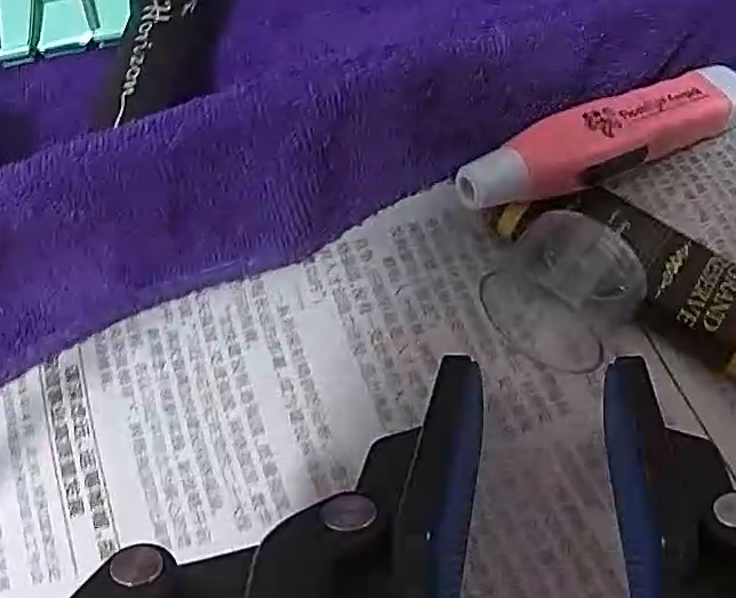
Q1. What's the z-distance of the pink flashlight earpick at (x=610, y=138) from the camera?
[A] 78 mm
[B] 136 mm
[C] 237 mm
A1. [B] 136 mm

Q2. What's the z-distance of the mint binder clip at (x=62, y=1) from the camera?
[A] 41 mm
[B] 167 mm
[C] 336 mm
[D] 83 mm
A2. [B] 167 mm

Q3. What is the depth value of the black tag at (x=153, y=47)?
[A] 156 mm
[B] 268 mm
A3. [A] 156 mm

Q4. I need to know which of the surface at (x=646, y=388) and the surface at (x=437, y=137) is farther from the camera.
[A] the surface at (x=646, y=388)
[B] the surface at (x=437, y=137)
A4. [B] the surface at (x=437, y=137)

Q5. Depth estimate for the surface at (x=140, y=521), please.
[A] 123 mm
[B] 76 mm
A5. [A] 123 mm

Q6. Estimate the distance from the camera to the surface at (x=429, y=73).
[A] 78 mm
[B] 126 mm
A6. [B] 126 mm

